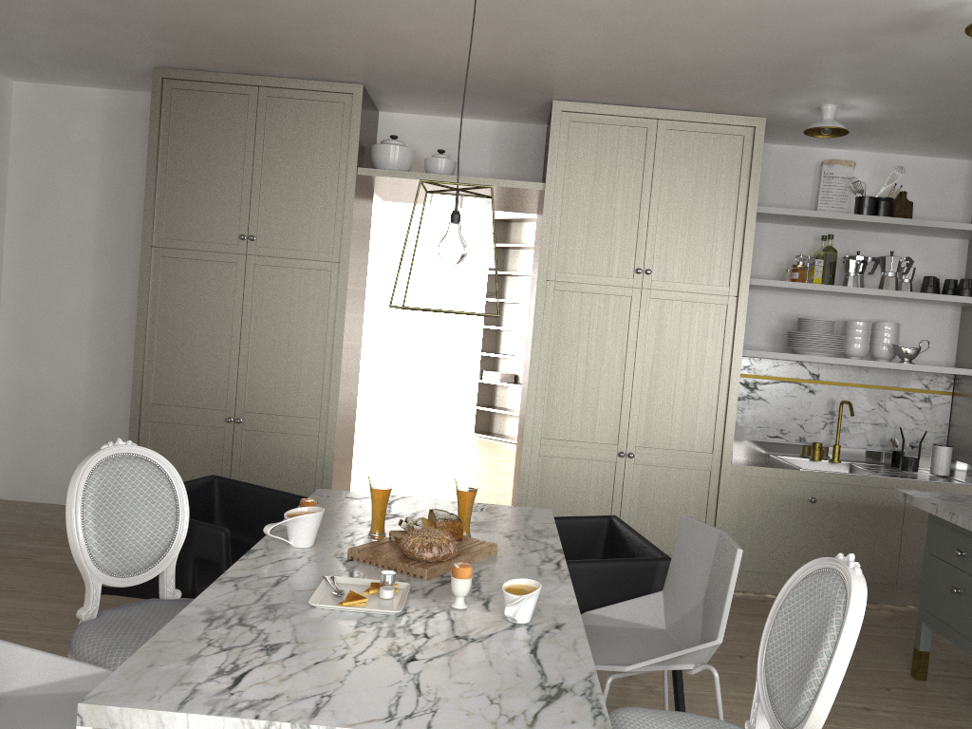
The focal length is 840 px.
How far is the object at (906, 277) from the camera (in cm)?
452.9
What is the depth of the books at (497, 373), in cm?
924.6
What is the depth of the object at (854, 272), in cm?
440.8
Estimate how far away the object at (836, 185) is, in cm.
458.9
